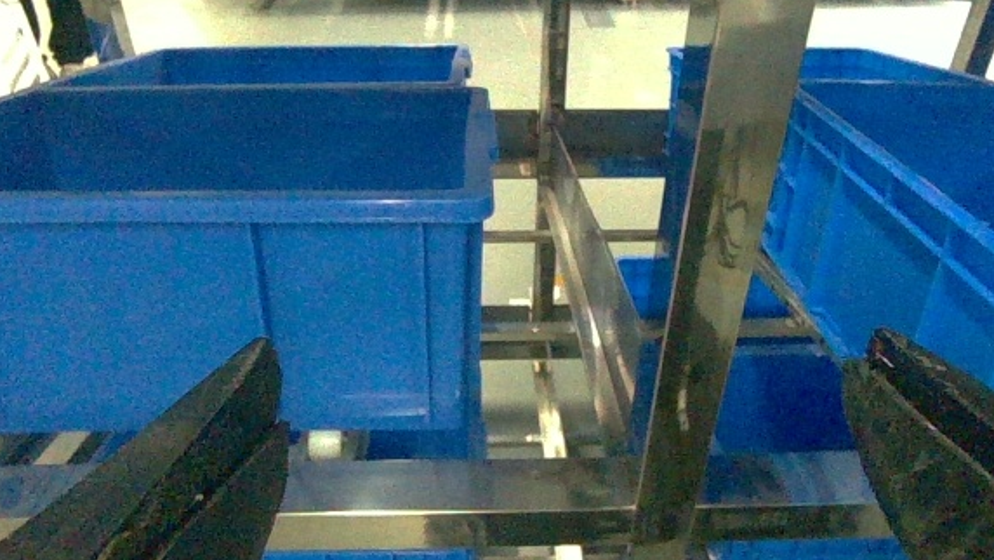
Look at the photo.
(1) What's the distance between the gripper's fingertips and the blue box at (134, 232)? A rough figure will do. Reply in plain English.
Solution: About 0.38 m.
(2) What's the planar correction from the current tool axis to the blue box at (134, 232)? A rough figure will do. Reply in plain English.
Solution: It's 0.23 m to the left and 0.16 m down in the gripper's frame.
